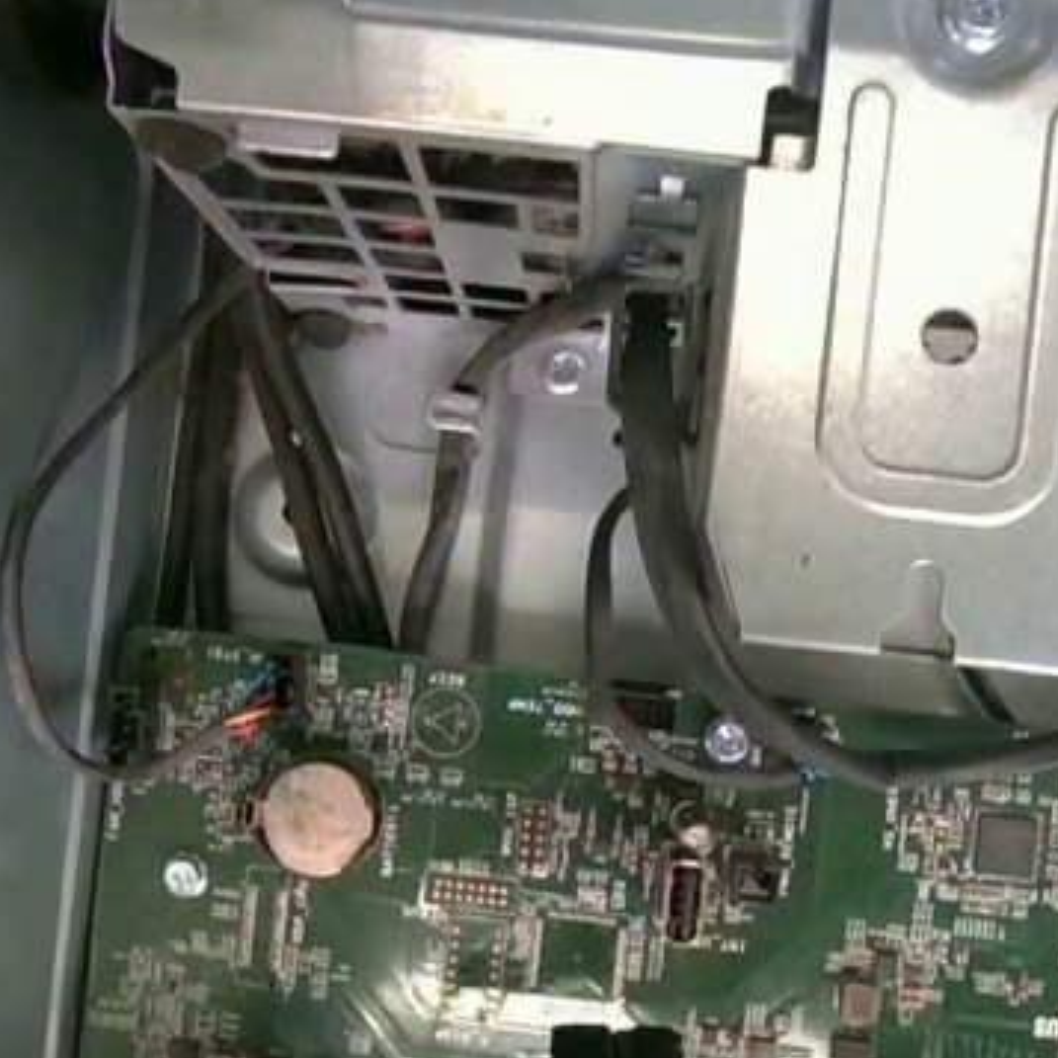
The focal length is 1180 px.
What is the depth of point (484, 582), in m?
0.226
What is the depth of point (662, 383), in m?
0.145
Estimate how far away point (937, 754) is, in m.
0.201
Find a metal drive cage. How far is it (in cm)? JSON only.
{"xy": [940, 339], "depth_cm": 13.0}
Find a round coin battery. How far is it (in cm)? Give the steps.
Location: (318, 816)
Endpoints: (277, 857), (360, 774)
Size in the image = √((360 − 277)² + (857 − 774)²) = 117 px
True size ≈ 2.1 cm
Distance = focal length × true size ÷ size in the image = 1180 × 2.1 ÷ 117 = 21.2 cm
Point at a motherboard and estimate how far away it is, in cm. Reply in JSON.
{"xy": [1000, 905], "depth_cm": 20.9}
